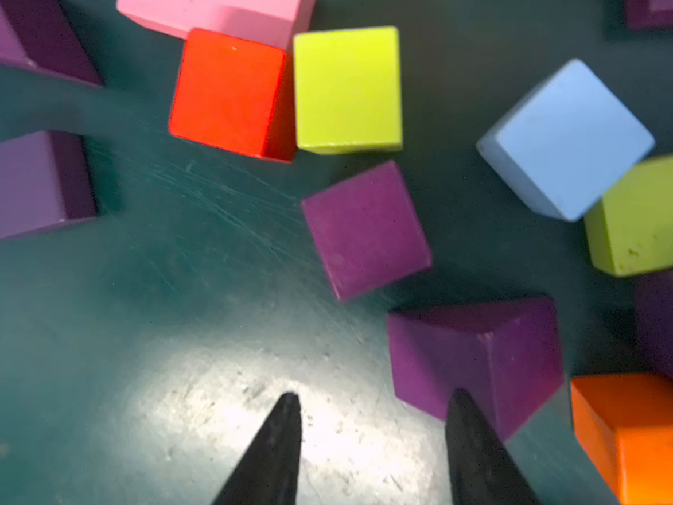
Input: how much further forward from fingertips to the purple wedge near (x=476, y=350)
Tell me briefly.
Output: 1.5cm more.
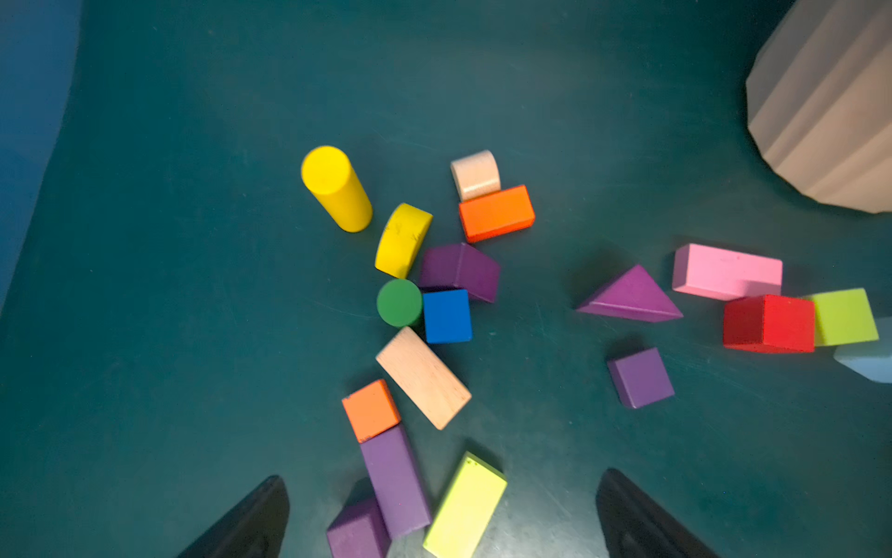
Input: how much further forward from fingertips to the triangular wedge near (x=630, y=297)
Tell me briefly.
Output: 11.5cm more.
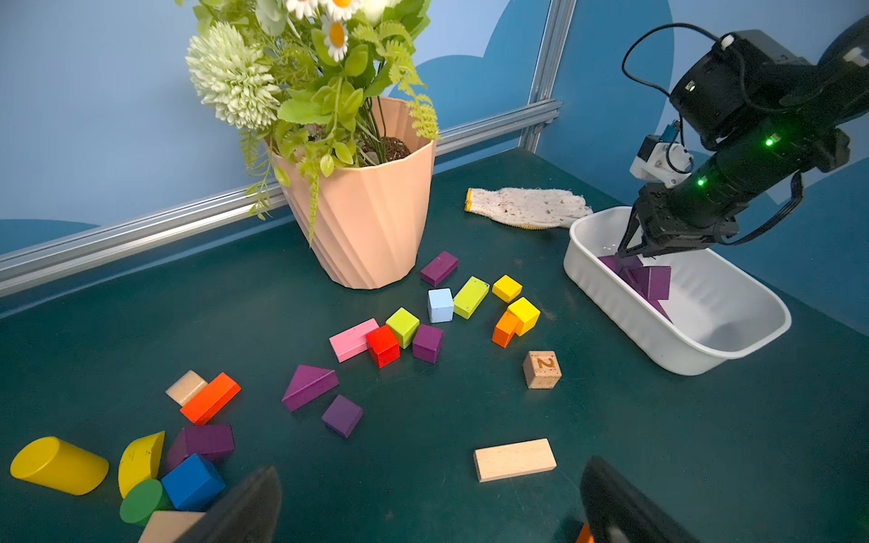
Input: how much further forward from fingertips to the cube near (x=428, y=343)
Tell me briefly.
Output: 22.4cm more.
